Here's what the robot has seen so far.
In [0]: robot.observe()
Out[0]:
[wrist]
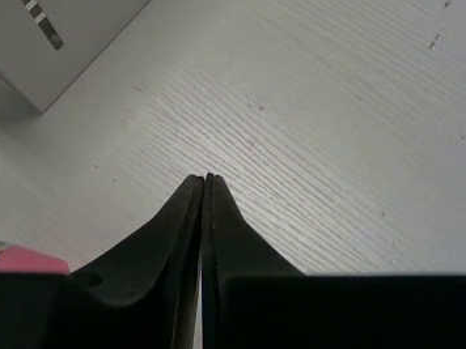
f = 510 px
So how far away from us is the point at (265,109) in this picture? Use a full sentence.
Seen from the camera, the point at (265,109) lies at a depth of 302 mm.

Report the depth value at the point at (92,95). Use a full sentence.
In this image, the depth of the point at (92,95) is roughly 306 mm.

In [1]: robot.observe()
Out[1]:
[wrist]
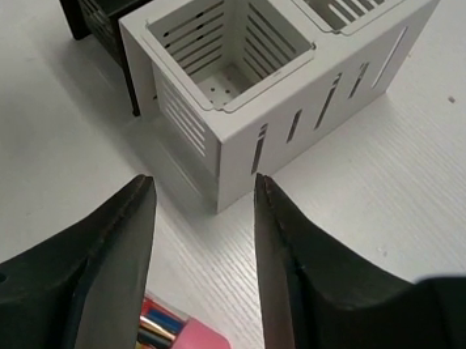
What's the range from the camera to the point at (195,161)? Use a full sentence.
Seen from the camera, the point at (195,161) lies at a depth of 416 mm.

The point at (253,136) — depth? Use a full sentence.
The camera is separated from the point at (253,136) by 311 mm.

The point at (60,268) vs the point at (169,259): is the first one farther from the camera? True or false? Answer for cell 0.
true

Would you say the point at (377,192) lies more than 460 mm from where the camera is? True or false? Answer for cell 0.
false

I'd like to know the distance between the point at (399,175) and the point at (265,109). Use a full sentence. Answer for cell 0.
The direct distance between the point at (399,175) and the point at (265,109) works out to 85 mm.

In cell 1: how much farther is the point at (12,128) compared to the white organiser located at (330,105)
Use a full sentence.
Depth-wise, the point at (12,128) exceeds the white organiser located at (330,105) by 55 mm.

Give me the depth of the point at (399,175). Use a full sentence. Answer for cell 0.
The estimated depth of the point at (399,175) from the camera is 289 mm.

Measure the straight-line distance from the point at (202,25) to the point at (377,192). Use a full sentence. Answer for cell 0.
Going straight from the point at (202,25) to the point at (377,192) covers 147 mm.

